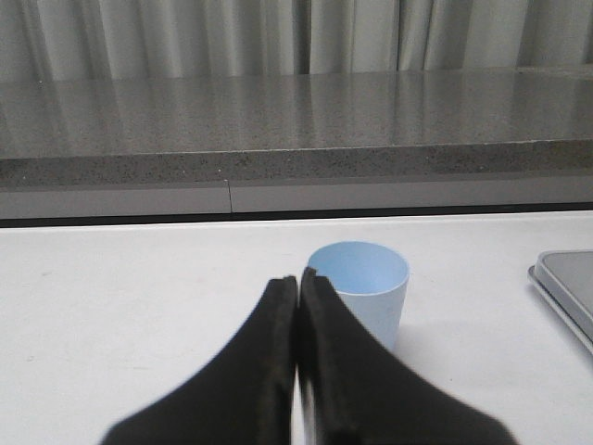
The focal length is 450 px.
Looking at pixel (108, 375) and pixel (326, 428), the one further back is pixel (108, 375).
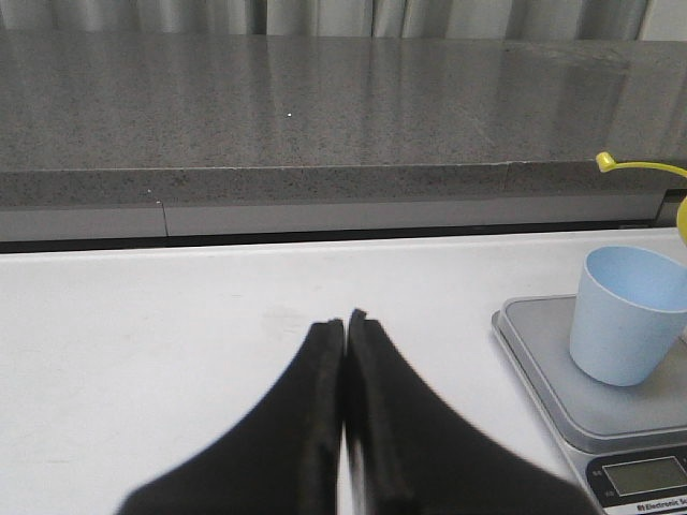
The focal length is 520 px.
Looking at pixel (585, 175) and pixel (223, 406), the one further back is pixel (585, 175).
